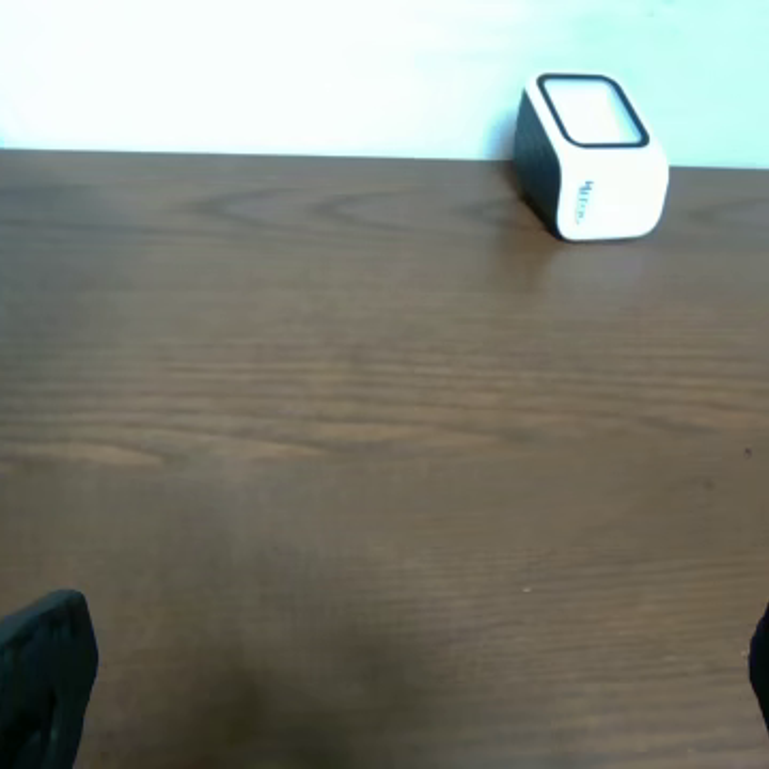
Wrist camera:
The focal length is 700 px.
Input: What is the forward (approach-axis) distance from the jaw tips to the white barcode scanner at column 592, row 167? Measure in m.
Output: 0.428 m
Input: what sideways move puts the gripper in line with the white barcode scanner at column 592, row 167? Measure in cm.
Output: 12.0 cm right
